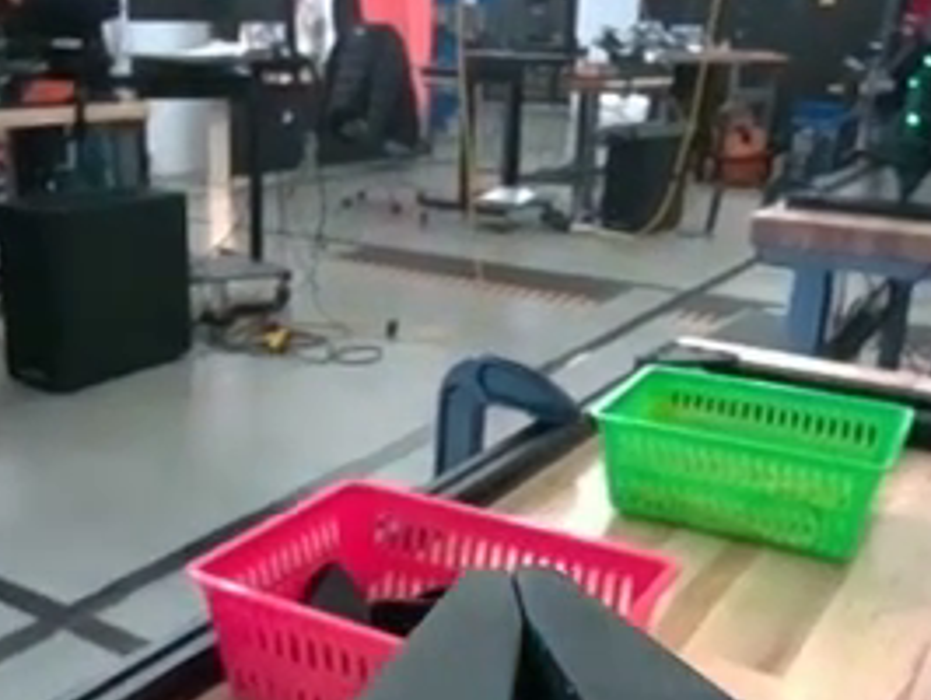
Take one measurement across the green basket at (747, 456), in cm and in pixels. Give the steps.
True size ≈ 13.6 cm
Edges: (602, 437), (879, 483)
Apparent size = √((879 - 602)² + (483 - 437)²) = 281 px
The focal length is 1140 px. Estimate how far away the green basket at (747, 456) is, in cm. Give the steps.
Depth = focal length · true size / apparent size = 1140 · 13.6 / 281 = 55.2 cm
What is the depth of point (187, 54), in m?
4.424
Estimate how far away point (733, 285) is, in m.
4.974
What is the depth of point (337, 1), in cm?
513.7
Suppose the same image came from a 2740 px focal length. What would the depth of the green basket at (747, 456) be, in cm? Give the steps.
Depth = focal length · true size / apparent size = 2740 · 13.6 / 281 = 132.6 cm
